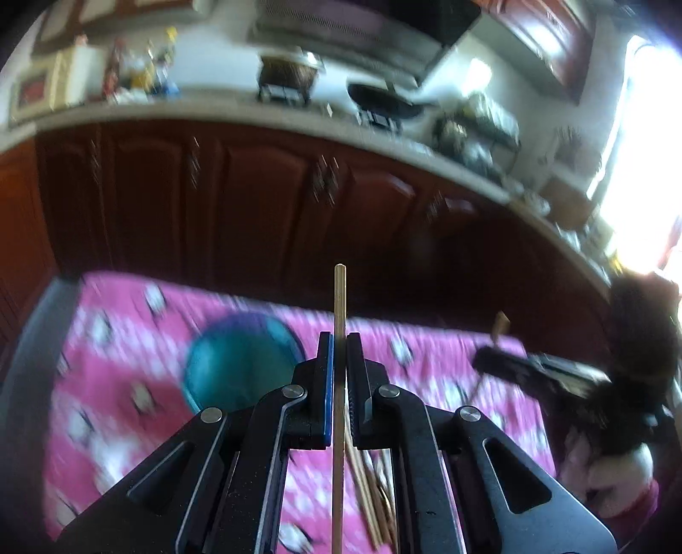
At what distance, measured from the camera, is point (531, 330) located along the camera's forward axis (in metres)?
0.80

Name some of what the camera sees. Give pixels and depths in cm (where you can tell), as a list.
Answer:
- teal cup [239,367]: 25.1 cm
- pink tablecloth [128,362]: 25.7 cm
- wooden chopstick [340,298]

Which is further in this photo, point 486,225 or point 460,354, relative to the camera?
point 486,225

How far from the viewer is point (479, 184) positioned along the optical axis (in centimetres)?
87.2

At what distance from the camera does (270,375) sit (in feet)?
0.83

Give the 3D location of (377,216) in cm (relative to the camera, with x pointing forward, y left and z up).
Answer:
(91.9, -14.4, 22.3)

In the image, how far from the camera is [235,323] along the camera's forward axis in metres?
0.26

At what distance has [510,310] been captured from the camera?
920mm

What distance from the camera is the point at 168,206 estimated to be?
0.73m

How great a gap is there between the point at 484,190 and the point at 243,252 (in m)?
0.97

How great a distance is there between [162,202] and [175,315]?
0.61 meters

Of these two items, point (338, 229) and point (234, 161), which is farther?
point (338, 229)

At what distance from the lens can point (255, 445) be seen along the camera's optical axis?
0.06 metres

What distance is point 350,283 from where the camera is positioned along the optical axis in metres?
1.12

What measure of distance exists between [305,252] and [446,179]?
1.945ft

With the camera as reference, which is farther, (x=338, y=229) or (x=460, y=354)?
(x=338, y=229)

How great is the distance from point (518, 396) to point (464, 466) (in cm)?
53.1

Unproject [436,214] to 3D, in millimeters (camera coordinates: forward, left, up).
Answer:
(957, -389, 252)
